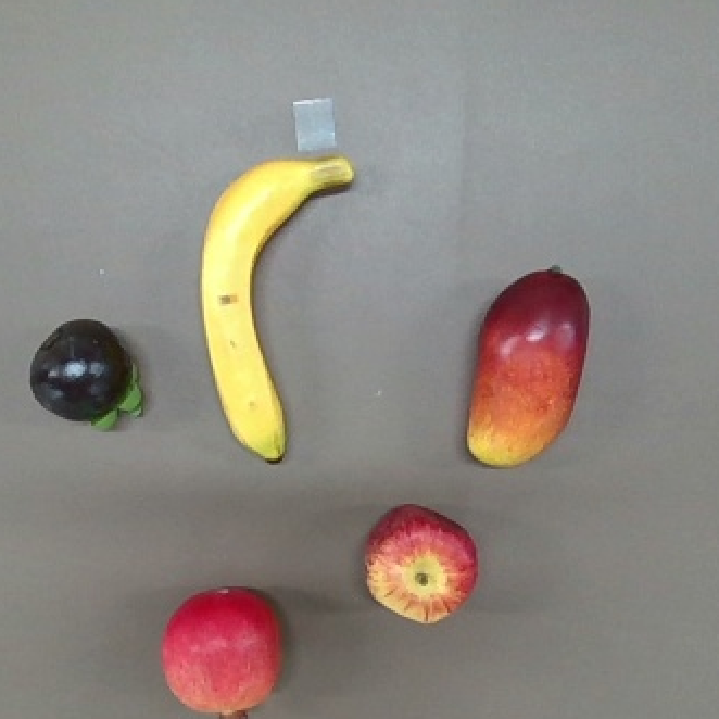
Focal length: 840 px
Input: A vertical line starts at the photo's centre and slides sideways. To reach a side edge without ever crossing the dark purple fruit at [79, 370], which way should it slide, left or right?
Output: right
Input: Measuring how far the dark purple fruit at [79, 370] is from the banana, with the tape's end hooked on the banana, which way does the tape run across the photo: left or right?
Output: left
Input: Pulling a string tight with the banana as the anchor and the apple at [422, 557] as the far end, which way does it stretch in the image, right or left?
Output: right
